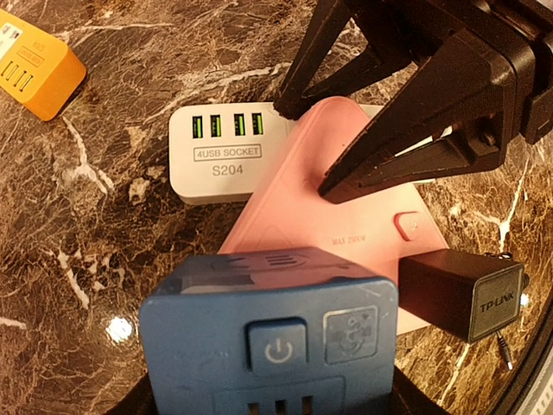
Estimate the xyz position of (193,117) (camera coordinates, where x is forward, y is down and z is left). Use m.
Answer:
(0.148, -0.048, 0.040)

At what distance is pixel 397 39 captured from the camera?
0.123m

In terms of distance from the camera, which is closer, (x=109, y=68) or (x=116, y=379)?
(x=116, y=379)

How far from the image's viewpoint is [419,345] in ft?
0.576

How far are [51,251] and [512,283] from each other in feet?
0.781

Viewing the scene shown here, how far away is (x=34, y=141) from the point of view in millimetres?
159

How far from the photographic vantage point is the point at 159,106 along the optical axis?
0.582ft

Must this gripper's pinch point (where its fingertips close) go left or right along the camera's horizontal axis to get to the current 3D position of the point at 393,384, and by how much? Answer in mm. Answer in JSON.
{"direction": "right", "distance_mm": 30}

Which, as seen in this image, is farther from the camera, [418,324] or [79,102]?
[79,102]

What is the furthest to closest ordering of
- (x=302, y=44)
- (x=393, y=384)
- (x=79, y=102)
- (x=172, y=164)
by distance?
(x=79, y=102) > (x=172, y=164) > (x=302, y=44) > (x=393, y=384)

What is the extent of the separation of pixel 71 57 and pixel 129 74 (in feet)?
0.146

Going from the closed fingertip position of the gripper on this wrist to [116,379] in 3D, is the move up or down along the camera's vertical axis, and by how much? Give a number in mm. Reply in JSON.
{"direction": "down", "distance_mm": 50}

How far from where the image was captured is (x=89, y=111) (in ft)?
0.556

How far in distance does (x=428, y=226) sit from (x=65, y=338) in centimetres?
21.8

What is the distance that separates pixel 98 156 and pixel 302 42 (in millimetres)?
138

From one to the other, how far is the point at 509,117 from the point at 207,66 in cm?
18.2

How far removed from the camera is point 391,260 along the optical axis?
12.8 cm

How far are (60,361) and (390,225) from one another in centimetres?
20.9

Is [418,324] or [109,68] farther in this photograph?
[109,68]

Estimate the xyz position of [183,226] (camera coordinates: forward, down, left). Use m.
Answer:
(0.167, 0.011, 0.049)

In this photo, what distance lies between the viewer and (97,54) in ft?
0.581

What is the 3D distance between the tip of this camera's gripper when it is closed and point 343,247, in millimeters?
57

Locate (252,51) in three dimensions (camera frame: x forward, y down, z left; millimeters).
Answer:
(195, -114, 12)

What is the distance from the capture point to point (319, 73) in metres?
0.200

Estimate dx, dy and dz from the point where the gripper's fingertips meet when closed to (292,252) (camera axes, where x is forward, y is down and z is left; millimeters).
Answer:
(14, -38, -6)

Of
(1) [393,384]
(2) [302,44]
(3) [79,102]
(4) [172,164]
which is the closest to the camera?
(1) [393,384]

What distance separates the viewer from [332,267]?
76mm
